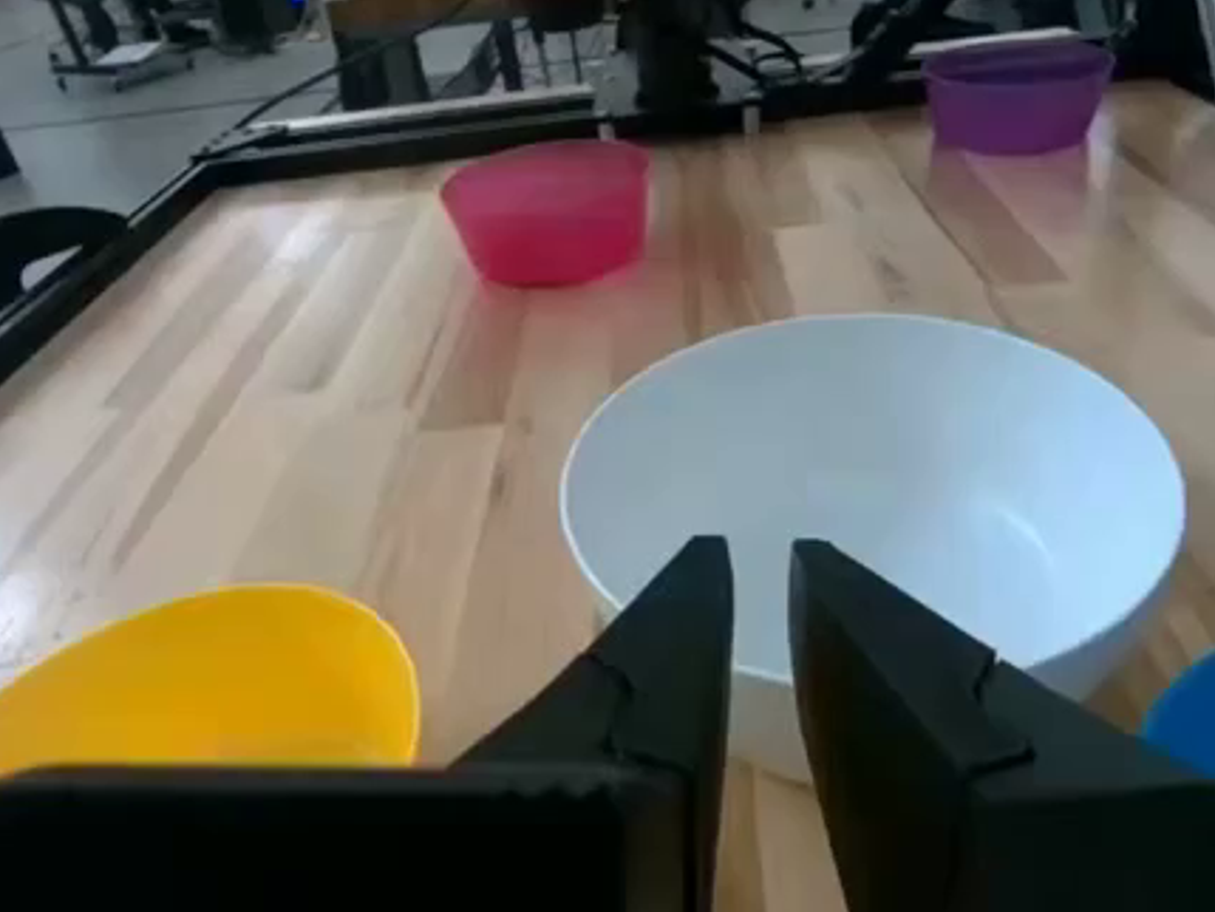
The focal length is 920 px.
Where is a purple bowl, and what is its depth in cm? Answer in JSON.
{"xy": [1015, 92], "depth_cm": 59.4}
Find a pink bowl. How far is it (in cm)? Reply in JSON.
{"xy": [579, 211], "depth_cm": 49.6}
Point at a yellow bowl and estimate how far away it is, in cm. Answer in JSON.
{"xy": [253, 672], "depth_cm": 26.3}
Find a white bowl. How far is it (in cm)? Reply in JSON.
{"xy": [902, 437], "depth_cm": 32.2}
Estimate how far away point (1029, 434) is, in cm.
29.1
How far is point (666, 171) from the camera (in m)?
0.656
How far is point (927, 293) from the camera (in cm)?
46.1
